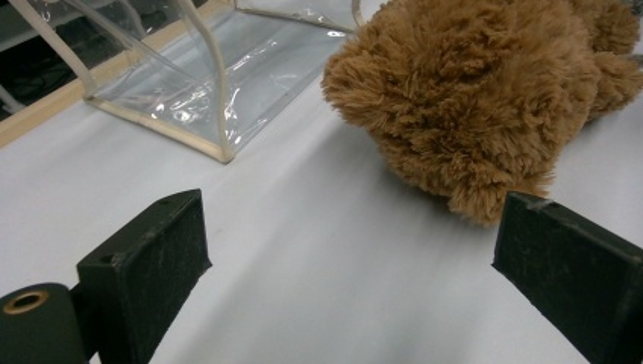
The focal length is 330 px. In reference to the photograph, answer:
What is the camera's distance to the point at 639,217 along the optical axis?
216 mm

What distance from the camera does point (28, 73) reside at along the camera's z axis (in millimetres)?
1658

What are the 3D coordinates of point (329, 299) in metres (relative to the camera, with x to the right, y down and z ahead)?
(0.005, 0.071, 0.198)

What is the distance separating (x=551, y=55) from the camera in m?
0.149

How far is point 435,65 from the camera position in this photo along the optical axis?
0.159 meters

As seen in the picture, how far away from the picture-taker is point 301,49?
38.5cm

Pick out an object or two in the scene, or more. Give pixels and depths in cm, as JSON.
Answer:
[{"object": "bear", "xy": [470, 91], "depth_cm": 15.3}]

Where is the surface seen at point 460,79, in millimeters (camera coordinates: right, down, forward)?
(66, -49, 157)

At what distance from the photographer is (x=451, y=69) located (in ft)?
0.510

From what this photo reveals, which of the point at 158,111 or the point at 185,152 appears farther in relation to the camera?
the point at 158,111

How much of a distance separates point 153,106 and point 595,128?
0.406 meters

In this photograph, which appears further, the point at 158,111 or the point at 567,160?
the point at 158,111

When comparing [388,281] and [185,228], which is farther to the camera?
[388,281]

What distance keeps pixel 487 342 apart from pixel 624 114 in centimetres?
24.2

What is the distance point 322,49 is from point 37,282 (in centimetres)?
33.5

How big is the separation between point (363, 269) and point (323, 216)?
0.048 m

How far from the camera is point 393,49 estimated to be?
174 mm

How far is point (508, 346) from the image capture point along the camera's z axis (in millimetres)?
174
